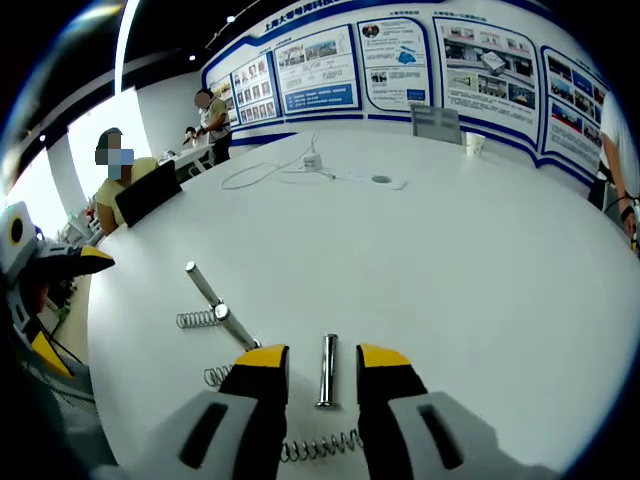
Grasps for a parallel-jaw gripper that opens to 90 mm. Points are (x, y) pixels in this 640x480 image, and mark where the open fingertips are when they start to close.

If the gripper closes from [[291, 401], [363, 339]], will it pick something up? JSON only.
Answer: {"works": false, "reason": "slips"}

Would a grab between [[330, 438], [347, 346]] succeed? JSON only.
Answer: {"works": false, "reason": "slips"}

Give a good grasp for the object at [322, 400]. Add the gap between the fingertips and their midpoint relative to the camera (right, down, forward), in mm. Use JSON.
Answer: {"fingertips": [[324, 417], [333, 328]], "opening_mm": 74, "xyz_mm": [4, 90, 135]}

